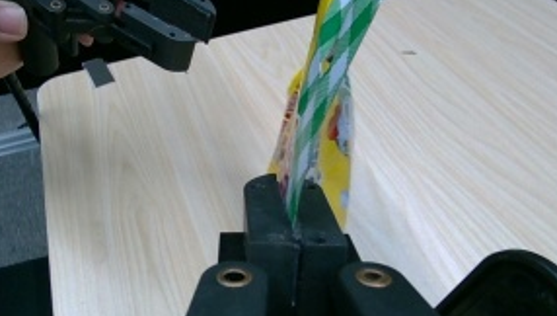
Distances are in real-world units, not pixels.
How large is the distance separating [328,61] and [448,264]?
251mm

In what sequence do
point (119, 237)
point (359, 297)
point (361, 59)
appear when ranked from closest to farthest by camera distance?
point (359, 297) < point (119, 237) < point (361, 59)

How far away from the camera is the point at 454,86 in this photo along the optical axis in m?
0.43

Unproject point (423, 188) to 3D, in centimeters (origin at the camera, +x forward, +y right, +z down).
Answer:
(34.2, 11.3, 2.4)

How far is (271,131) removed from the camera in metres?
0.38

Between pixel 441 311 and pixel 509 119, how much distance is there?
0.30m

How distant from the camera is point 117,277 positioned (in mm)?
281

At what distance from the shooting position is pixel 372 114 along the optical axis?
40.0 centimetres

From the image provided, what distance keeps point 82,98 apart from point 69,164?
3.54 inches

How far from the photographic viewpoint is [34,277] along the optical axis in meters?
0.37

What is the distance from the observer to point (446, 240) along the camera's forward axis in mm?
309

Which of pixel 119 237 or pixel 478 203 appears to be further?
pixel 478 203

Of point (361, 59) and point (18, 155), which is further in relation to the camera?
point (18, 155)

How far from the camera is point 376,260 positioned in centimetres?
29.7

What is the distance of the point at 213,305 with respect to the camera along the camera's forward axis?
0.211 feet

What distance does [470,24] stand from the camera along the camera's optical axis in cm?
50.4

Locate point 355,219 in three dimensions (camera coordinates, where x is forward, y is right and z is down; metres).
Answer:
(0.320, 0.057, 0.046)

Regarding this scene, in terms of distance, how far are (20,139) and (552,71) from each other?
1274mm

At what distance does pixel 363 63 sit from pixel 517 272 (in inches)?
13.82

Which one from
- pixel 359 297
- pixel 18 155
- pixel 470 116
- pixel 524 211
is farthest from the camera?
pixel 18 155

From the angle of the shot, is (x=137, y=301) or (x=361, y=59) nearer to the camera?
(x=137, y=301)

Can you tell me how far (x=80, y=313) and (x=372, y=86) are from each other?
32.4 centimetres

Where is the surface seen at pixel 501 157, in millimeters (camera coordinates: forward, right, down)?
(366, 183, 0)
